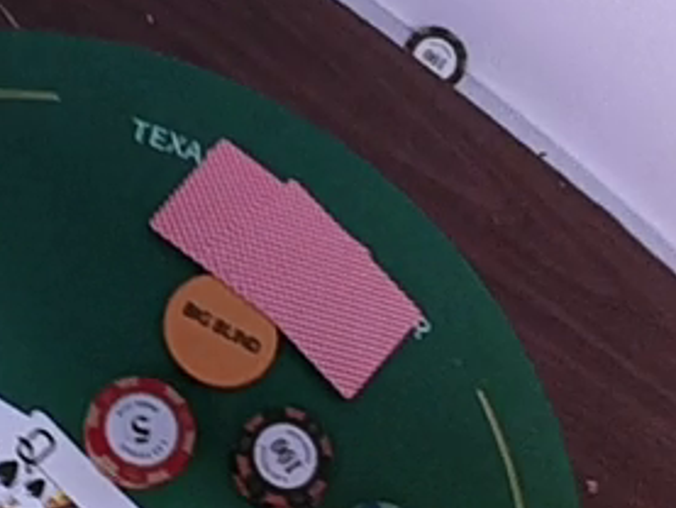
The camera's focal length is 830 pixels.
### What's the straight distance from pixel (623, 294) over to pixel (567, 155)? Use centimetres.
9.3

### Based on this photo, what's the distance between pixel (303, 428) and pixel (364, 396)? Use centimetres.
4.0

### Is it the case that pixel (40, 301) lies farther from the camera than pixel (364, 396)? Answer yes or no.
No

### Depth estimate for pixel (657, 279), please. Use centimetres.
48.5

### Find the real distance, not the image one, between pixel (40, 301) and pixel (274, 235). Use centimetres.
10.9

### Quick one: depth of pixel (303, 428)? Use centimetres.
32.9

